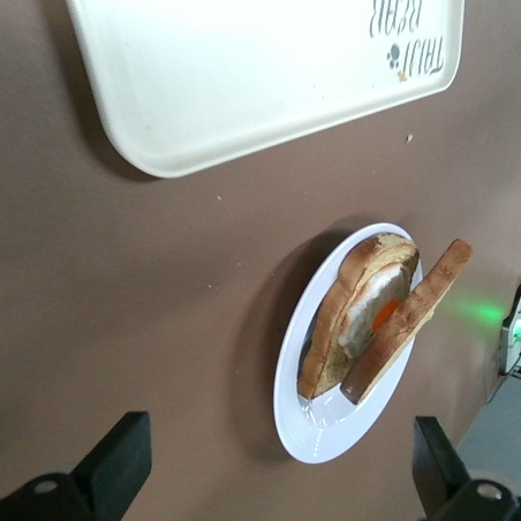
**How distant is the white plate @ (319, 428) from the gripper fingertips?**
9.6 inches

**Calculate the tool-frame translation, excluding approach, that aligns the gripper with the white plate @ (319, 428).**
0.7 inches to the right / 3.8 inches down

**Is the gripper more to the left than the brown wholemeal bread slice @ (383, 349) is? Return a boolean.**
True

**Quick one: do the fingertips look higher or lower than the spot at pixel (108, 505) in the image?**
Higher

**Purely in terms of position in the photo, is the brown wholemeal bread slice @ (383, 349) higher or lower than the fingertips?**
Higher

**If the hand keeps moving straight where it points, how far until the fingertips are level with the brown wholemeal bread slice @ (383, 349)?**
6.0 inches

